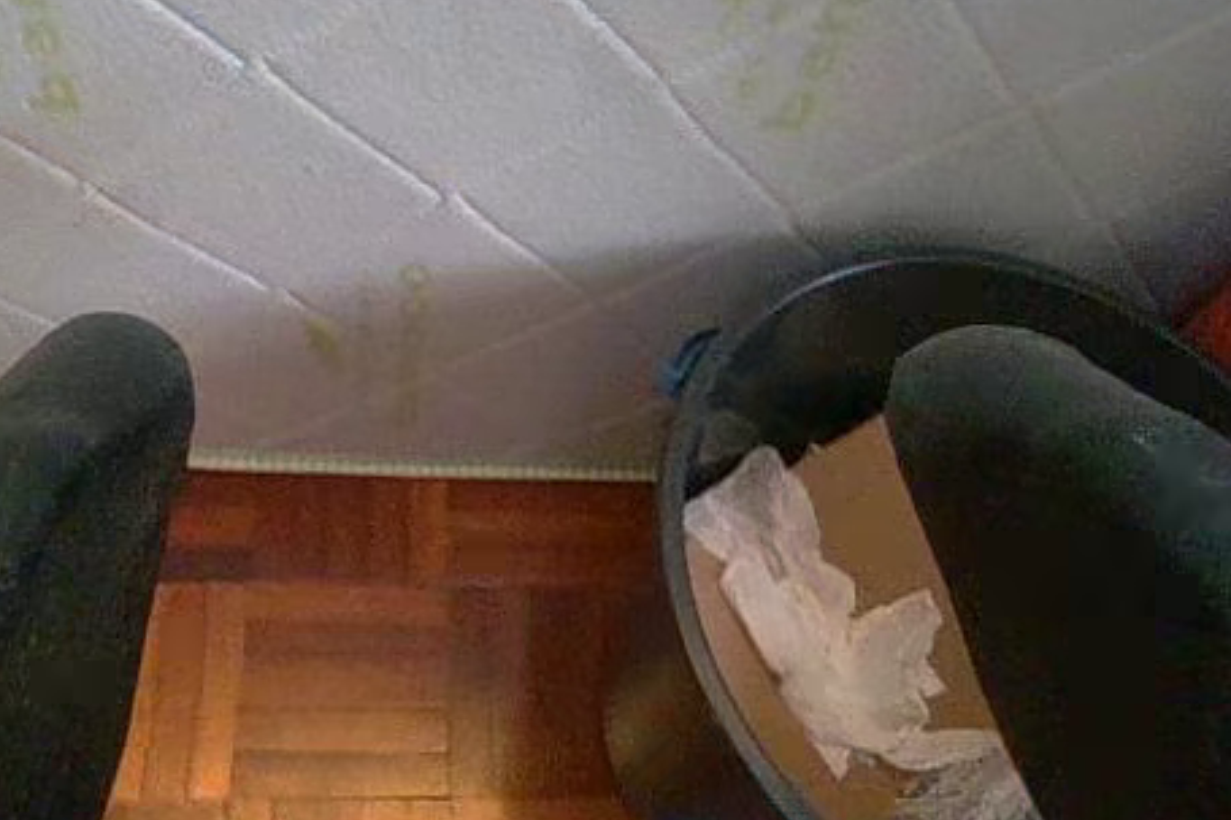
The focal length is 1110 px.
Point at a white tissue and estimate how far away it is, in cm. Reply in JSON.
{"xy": [856, 677], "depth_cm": 52.3}
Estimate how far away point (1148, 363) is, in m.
0.49
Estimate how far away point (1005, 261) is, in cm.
48.5
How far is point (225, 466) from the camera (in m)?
0.70
